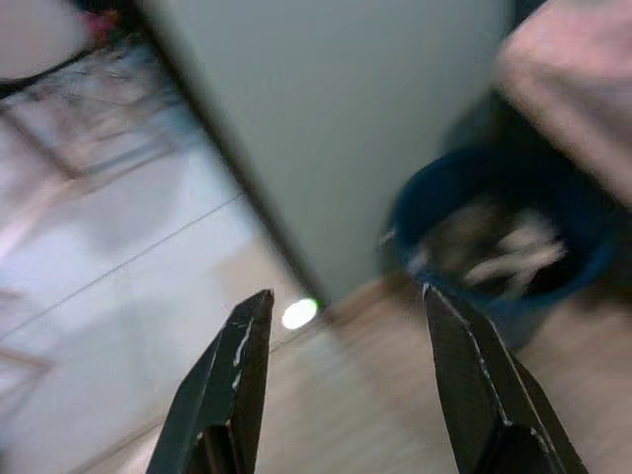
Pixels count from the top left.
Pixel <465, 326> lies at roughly 8.6 cm from the camera.
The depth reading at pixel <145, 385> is 93.5 cm.
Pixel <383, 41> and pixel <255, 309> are 48.8 cm apart.
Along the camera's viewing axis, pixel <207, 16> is 38.2 cm out.
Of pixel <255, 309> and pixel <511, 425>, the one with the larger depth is pixel <255, 309>.
